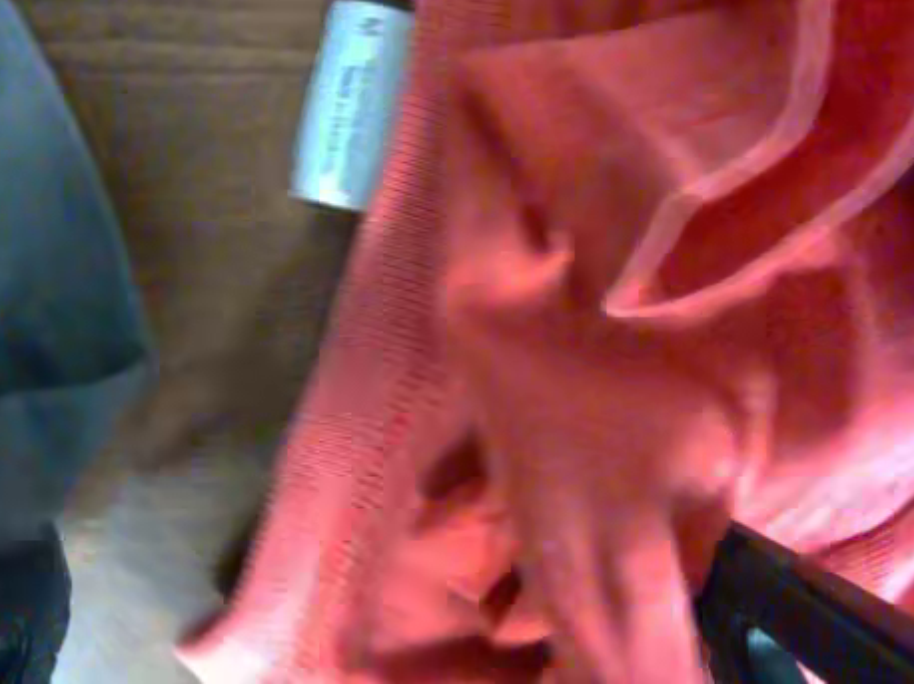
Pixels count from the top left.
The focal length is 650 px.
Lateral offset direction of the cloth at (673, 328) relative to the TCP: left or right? Confirmed: right.
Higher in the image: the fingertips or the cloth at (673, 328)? The cloth at (673, 328) is higher in the image.
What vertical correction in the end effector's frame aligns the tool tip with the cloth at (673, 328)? The gripper should go 0.030 m up.
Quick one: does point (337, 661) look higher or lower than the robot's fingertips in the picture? Point (337, 661) is lower in the picture.
